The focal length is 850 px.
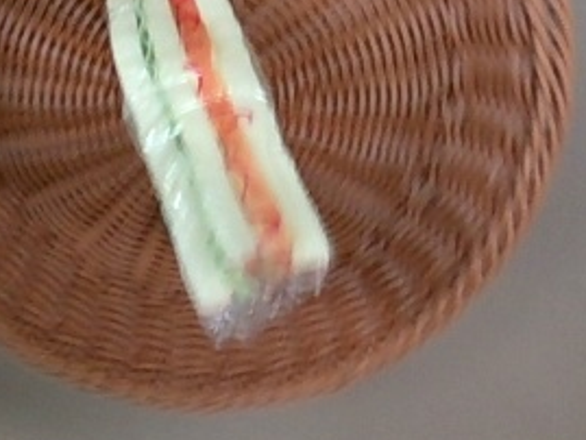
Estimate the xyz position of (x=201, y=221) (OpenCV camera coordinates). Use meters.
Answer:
(-0.032, 0.000, 0.294)

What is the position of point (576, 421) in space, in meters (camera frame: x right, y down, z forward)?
(0.155, 0.111, 0.492)

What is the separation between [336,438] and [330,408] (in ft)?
0.072

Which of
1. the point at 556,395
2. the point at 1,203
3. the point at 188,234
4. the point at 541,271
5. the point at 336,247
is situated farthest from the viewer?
the point at 556,395

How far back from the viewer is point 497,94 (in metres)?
0.367

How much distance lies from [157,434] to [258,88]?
0.250 meters

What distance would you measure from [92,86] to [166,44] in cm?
6.6

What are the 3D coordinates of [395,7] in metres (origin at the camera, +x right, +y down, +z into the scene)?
(0.043, -0.092, 0.371)

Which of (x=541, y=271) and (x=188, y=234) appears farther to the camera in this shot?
(x=541, y=271)

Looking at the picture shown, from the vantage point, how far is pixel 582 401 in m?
0.487

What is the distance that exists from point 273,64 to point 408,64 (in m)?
0.060

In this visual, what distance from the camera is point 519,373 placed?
47.6 centimetres

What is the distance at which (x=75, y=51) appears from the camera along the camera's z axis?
14.51 inches

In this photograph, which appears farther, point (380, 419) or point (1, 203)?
point (380, 419)

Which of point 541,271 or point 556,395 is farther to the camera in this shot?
point 556,395

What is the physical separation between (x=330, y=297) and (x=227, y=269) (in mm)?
137

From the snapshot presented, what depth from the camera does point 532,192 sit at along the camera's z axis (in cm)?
36.7

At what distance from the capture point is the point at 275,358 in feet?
1.339

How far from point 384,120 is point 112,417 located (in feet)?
0.750

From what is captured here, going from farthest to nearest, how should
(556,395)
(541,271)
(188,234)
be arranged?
(556,395) > (541,271) > (188,234)

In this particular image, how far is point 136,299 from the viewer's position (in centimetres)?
41.9

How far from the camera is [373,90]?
38.6 cm

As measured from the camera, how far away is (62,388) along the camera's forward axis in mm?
464
